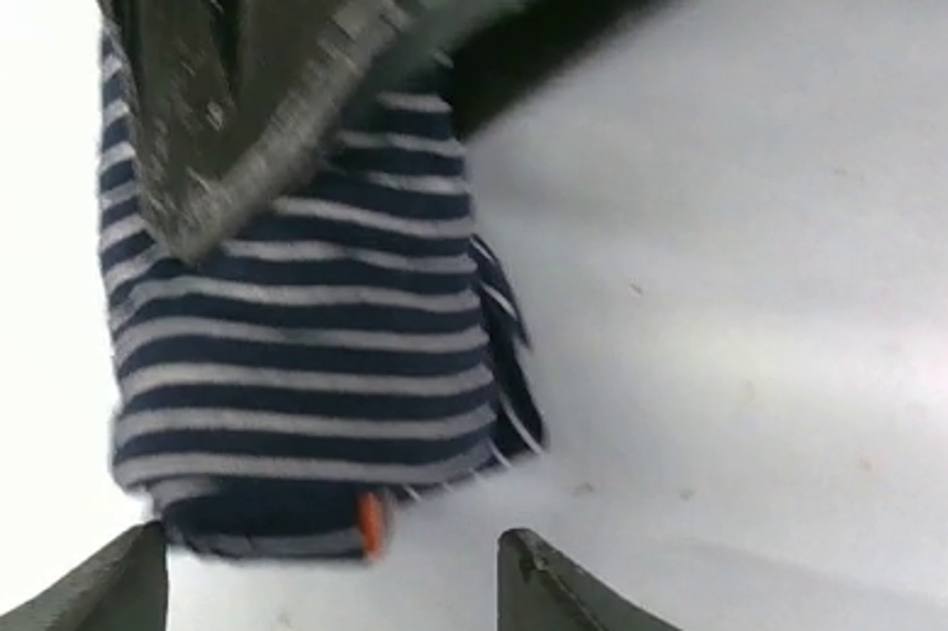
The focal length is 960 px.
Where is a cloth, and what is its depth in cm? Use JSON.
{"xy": [322, 373], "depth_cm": 13.7}
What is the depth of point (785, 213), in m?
0.177
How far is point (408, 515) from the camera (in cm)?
18.9
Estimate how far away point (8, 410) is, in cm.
18.5
